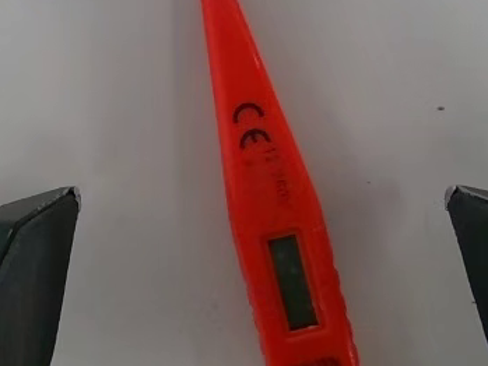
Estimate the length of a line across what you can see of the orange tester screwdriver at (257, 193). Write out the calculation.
Actual size: about 1.5 cm
Edges: (227, 201), (310, 180)
Apparent size = sqrt((310 - 227)^2 + (201 - 180)^2) = 86 px
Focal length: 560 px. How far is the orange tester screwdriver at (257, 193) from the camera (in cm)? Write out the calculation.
Depth = focal length * actual size / apparent size = 560 * 1.5 / 86 = 9.8 cm
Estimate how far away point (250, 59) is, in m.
0.100
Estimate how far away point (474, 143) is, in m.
0.108
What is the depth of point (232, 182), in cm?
10.0
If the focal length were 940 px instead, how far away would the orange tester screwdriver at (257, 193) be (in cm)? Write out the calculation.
Depth = focal length * actual size / apparent size = 940 * 1.5 / 86 = 16.4 cm
